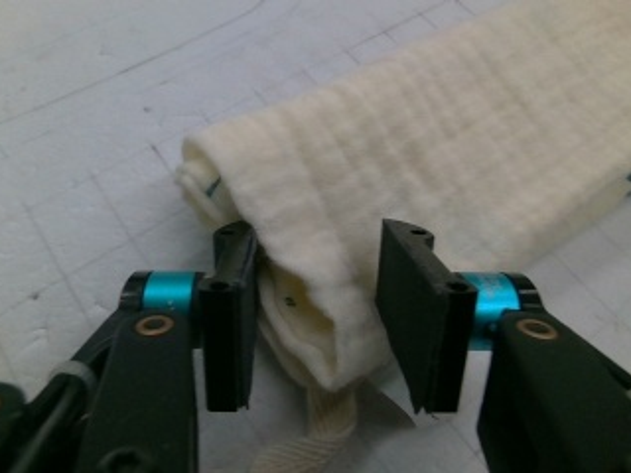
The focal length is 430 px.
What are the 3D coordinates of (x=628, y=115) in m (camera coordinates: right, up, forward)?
(0.103, 0.040, 0.151)

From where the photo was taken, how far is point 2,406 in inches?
1.93

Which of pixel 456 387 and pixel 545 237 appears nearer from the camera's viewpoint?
pixel 456 387

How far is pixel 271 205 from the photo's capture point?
9.3cm

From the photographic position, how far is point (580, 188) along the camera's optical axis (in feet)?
0.45

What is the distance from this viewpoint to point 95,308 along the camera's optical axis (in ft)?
0.34

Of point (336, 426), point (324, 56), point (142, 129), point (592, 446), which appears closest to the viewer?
point (592, 446)

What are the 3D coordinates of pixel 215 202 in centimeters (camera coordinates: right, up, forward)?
(-2.3, 0.8, 9.5)

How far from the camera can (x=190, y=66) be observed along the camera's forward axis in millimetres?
143

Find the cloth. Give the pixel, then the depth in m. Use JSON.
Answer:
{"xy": [452, 127], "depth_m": 0.132}

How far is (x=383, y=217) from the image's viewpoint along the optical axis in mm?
104

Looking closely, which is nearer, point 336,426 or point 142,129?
point 336,426

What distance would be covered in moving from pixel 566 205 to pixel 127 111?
137 millimetres

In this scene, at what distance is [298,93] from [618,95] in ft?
0.35

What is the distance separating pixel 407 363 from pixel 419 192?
4.5 cm

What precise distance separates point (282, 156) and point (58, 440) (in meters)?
0.07

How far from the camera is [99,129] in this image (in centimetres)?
12.7

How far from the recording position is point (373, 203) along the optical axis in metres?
0.10
